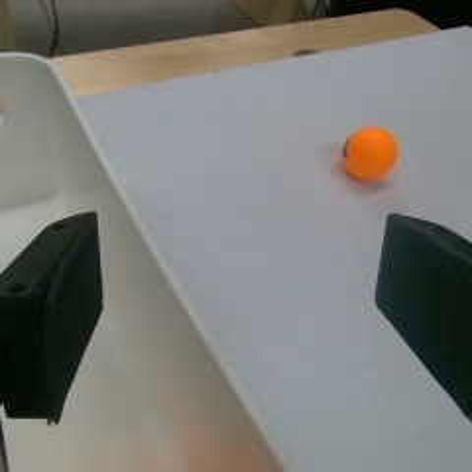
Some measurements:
(1) Before I do anything, I need to know how wide the small smooth orange plastic ball is.
A. 38 mm B. 53 mm
Solution: A. 38 mm
